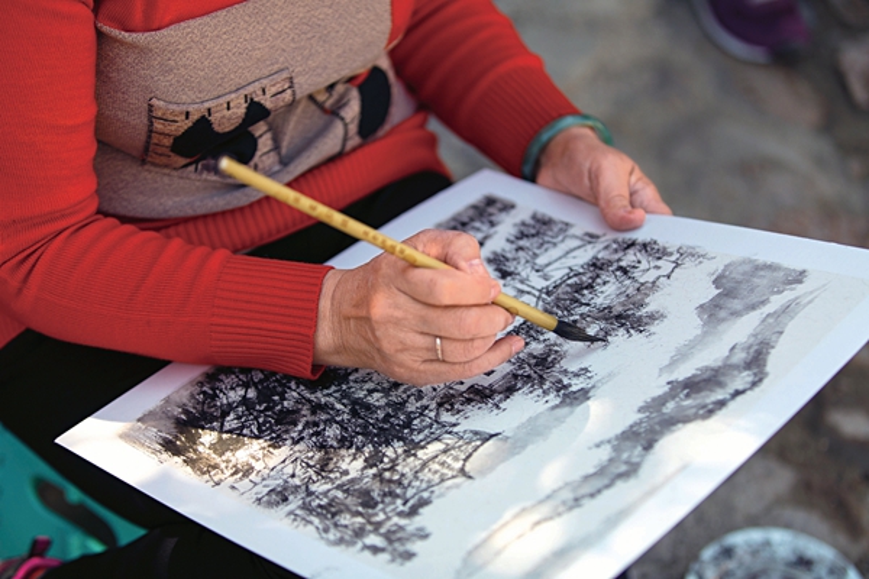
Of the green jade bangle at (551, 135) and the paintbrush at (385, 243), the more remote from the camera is the green jade bangle.
